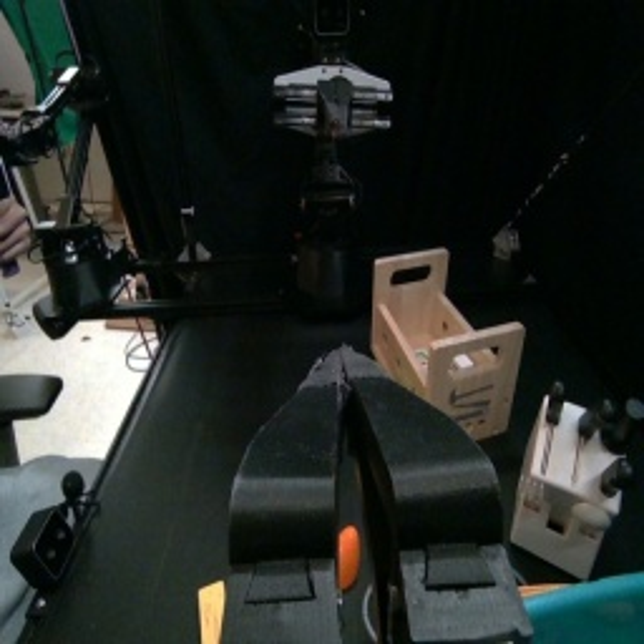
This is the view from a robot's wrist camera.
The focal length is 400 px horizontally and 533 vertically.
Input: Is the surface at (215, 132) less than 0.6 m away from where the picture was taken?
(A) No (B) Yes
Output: A
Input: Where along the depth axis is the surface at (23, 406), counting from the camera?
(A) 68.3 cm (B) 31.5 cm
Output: A
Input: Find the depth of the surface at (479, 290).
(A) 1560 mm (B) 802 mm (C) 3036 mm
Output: B
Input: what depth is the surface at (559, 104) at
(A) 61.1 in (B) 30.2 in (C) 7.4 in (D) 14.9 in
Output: B
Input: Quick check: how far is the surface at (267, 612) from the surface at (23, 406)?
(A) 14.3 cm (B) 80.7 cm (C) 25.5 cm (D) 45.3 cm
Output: B
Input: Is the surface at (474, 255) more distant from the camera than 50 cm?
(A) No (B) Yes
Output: B
